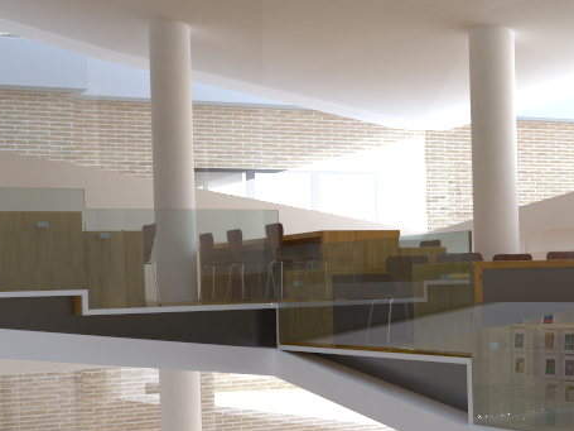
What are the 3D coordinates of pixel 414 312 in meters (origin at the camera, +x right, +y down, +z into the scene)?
(0.86, 0.66, 7.50)

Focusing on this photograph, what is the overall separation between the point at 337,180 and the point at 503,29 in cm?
460

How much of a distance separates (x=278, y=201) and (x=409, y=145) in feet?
6.93

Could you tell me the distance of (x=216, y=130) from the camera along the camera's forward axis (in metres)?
14.2

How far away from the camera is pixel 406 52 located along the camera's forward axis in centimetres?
1187

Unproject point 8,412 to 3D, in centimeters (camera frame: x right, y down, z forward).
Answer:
(-321, 227, 1286)

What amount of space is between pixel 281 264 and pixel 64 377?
16.4 ft

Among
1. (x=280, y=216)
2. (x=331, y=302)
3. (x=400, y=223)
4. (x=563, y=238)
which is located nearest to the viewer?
(x=331, y=302)

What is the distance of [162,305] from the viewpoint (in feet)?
28.9

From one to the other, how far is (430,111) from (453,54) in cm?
284

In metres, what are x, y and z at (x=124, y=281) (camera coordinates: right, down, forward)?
(-1.26, 0.51, 8.69)

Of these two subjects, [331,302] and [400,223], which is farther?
[400,223]

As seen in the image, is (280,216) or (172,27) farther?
(280,216)

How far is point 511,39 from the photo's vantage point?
10.7m

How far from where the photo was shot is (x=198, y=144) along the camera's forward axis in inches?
553

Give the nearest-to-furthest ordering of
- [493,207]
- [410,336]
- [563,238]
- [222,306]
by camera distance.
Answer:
[410,336]
[222,306]
[493,207]
[563,238]

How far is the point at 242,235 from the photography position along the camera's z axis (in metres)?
9.12

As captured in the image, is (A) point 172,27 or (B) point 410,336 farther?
(A) point 172,27

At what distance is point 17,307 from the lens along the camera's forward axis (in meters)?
8.62

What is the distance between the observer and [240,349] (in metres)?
9.07

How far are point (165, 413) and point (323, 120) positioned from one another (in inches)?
194

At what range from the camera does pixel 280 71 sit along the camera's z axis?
13.4 metres

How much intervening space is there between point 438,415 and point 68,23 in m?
7.40
